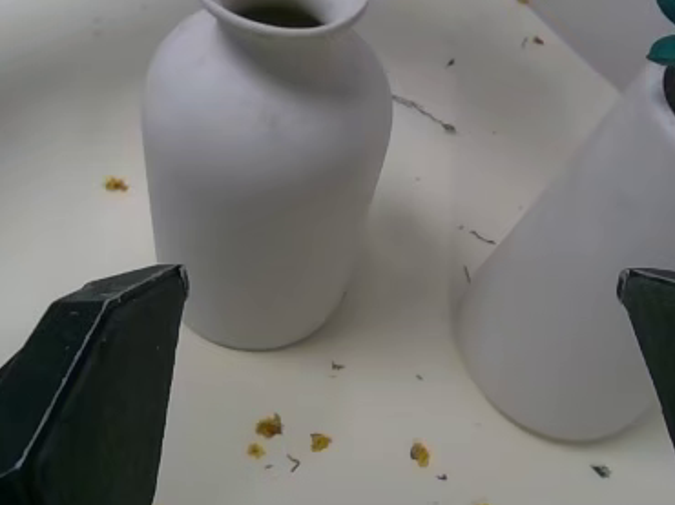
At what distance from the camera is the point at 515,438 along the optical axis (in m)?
0.273

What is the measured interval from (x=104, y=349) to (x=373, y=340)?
218 millimetres

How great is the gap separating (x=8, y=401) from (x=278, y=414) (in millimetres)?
203

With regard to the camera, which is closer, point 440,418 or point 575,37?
point 440,418

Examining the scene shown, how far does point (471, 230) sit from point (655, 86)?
0.146 metres

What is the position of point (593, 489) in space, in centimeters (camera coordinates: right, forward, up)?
(9.4, 26.8, -8.7)

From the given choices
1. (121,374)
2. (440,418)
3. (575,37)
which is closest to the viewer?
(121,374)

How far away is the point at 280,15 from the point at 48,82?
6.64 inches

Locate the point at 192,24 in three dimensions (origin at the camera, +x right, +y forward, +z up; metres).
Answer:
(-0.040, 0.200, 0.064)

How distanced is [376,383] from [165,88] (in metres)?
0.138

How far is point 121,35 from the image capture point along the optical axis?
353 millimetres

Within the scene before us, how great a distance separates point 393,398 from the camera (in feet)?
0.899

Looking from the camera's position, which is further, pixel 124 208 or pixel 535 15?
pixel 535 15

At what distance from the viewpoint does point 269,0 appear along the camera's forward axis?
0.663 feet

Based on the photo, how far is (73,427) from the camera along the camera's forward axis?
0.066 meters

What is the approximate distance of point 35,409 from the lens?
64 mm

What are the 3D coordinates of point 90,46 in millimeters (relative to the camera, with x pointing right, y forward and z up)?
(-119, 345, 100)

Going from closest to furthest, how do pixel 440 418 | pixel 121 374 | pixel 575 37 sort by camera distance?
pixel 121 374 → pixel 440 418 → pixel 575 37

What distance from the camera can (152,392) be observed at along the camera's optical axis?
9.0 centimetres

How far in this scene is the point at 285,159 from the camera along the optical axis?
193 mm

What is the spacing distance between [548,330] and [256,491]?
0.362 feet

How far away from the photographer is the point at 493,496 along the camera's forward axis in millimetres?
260

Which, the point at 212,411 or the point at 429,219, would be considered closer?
the point at 212,411
